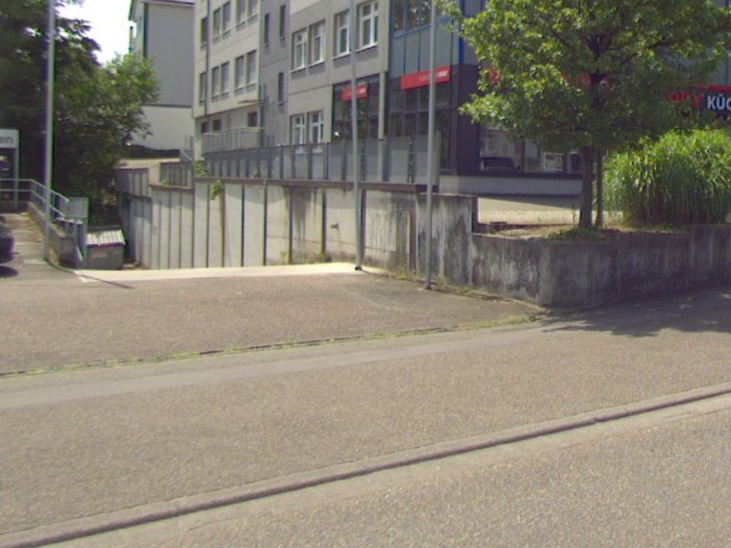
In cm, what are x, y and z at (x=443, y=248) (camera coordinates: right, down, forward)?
(120, -37, 1453)

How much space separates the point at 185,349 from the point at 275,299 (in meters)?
3.34

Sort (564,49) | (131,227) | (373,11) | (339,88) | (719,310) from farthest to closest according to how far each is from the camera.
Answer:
(131,227) → (339,88) → (373,11) → (564,49) → (719,310)

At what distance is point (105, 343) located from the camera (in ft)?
32.3

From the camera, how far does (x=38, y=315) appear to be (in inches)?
457

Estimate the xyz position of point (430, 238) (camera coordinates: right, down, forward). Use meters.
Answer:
(0.95, -0.49, 13.86)

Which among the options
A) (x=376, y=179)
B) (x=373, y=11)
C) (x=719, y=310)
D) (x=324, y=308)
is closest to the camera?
(x=719, y=310)

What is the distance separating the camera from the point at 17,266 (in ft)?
56.1

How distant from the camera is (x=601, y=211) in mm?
14214

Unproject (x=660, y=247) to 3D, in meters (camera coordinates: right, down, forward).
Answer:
(3.92, -0.31, 12.38)

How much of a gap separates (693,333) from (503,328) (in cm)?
207

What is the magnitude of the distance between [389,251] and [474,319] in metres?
5.75

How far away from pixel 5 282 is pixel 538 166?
61.0 feet

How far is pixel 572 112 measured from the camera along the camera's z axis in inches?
444

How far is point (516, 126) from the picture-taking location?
455 inches

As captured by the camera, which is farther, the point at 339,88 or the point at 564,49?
the point at 339,88

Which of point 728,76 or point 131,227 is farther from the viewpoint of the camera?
point 131,227

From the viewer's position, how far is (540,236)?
12185mm

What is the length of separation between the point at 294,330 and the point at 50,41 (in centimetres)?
4740

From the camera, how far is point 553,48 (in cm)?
1109

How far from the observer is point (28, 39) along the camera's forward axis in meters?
53.3

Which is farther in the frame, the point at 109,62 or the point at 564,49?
the point at 109,62

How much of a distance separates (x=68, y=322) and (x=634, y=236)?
6.68 metres
